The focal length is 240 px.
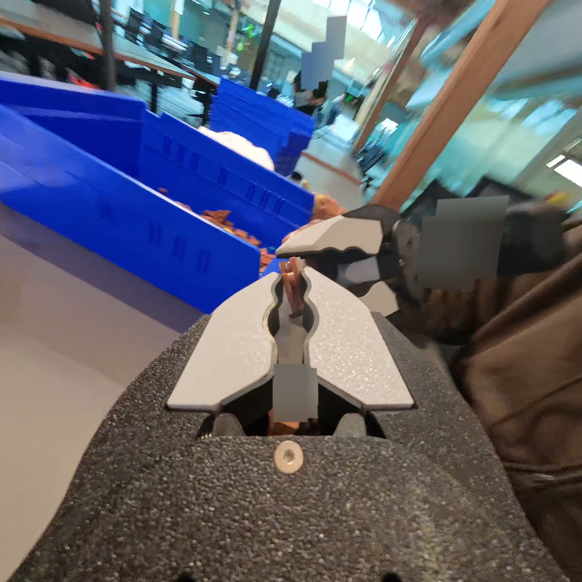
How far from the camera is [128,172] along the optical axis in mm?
370

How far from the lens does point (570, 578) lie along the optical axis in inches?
7.31

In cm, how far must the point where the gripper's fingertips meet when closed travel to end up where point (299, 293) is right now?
1.4

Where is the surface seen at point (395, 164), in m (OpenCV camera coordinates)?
(0.689, -0.833, 1.612)

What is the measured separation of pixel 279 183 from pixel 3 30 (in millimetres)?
1977

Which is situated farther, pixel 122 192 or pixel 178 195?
pixel 178 195

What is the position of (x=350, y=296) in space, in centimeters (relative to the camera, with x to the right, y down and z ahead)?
(2.6, 0.2, 10.4)

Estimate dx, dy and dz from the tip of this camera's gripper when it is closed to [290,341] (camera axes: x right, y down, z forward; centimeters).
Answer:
(0.1, 6.4, 12.0)

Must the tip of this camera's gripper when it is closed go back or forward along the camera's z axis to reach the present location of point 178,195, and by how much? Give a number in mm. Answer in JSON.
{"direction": "forward", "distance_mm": 243}

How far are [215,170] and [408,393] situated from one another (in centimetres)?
38.6

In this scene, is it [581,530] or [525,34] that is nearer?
[581,530]

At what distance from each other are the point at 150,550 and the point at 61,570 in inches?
0.51

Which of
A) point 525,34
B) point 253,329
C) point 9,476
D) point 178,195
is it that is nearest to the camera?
point 253,329

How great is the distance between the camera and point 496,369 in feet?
0.934

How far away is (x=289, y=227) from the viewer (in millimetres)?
372

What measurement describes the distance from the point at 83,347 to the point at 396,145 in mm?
6026

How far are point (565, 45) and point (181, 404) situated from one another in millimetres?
4642

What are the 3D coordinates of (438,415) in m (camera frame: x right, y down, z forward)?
(0.037, 0.031, 0.061)

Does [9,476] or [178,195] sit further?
[178,195]

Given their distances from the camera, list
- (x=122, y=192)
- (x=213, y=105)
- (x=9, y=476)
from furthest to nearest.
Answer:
(x=213, y=105), (x=122, y=192), (x=9, y=476)

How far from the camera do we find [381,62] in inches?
195.82

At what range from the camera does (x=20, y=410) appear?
0.141 meters

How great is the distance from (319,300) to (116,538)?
8.2cm

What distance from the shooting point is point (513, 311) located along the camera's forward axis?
292 millimetres

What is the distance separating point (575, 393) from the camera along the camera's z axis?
0.711 ft

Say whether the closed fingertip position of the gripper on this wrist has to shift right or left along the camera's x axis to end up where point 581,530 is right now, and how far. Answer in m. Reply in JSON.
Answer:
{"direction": "right", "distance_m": 0.222}

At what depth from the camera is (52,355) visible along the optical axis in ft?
0.549
